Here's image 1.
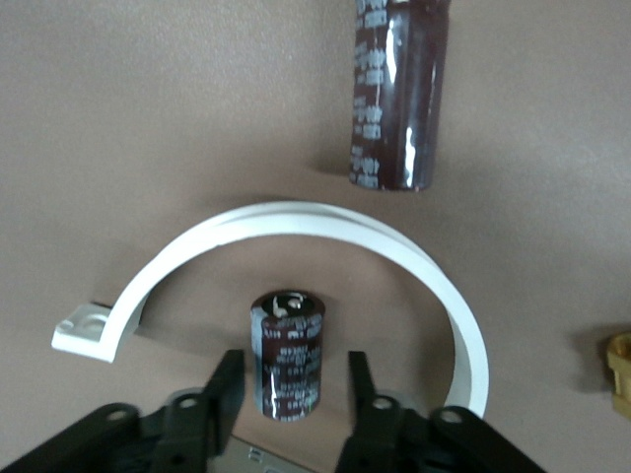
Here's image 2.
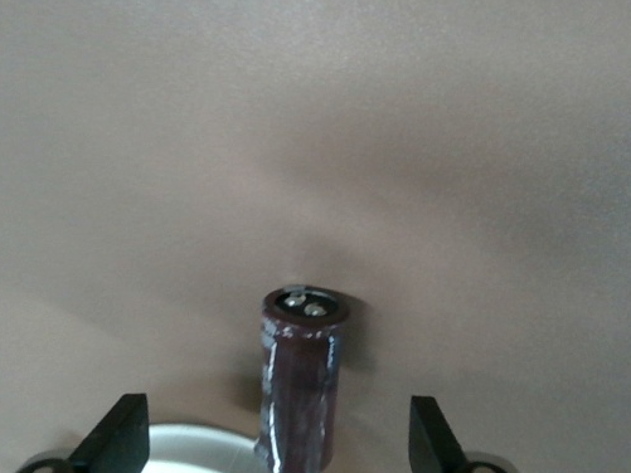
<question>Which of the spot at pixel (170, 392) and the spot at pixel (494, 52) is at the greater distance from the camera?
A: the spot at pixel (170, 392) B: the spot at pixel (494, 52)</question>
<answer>A</answer>
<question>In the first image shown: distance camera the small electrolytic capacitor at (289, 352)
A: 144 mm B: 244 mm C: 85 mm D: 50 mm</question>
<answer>A</answer>
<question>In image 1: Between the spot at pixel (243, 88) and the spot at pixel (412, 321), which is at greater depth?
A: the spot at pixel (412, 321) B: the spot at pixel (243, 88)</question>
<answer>A</answer>
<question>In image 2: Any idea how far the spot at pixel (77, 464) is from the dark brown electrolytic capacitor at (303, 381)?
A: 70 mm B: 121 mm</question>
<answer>A</answer>
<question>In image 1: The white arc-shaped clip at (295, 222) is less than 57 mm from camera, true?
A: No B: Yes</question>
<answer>A</answer>
